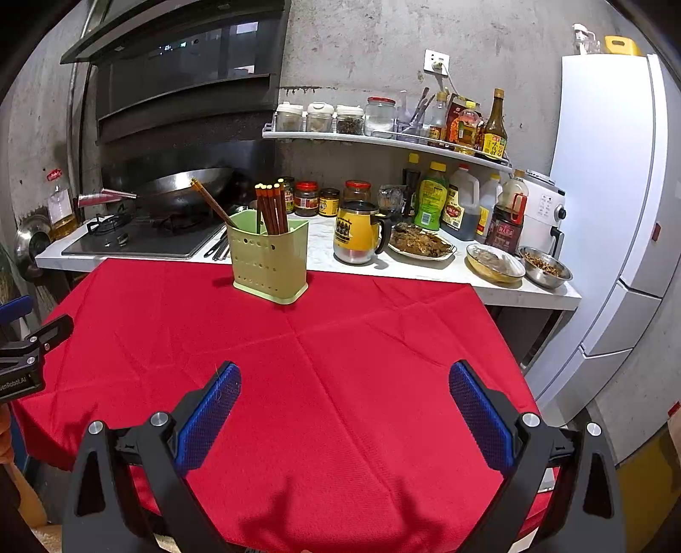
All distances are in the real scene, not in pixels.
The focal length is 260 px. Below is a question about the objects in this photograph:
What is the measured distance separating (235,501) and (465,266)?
0.707 meters

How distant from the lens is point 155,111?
2.054ft

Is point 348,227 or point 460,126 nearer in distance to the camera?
point 348,227

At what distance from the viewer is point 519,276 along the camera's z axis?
1.836 feet

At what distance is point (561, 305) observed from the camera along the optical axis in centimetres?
60.7

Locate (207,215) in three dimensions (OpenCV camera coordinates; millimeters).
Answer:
(-428, -238, 726)

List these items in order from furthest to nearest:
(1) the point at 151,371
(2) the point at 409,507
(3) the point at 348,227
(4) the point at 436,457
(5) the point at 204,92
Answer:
(5) the point at 204,92 → (3) the point at 348,227 → (1) the point at 151,371 → (4) the point at 436,457 → (2) the point at 409,507

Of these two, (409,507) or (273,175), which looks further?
(273,175)

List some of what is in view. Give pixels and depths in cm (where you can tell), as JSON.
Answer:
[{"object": "white fridge", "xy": [613, 204]}, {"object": "yellow mug", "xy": [360, 233], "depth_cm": 54.8}]

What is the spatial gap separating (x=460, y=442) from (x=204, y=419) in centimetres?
30.1

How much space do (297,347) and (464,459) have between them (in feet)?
0.907

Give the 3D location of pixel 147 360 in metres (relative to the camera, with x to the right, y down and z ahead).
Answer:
(-0.297, 0.106, 0.305)

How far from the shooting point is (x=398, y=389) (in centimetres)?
32.5

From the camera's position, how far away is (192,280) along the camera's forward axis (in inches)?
19.12

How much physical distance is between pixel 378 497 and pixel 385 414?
10.7 centimetres

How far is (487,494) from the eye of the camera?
195 millimetres

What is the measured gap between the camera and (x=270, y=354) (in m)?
0.357

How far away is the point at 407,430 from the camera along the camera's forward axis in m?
0.275
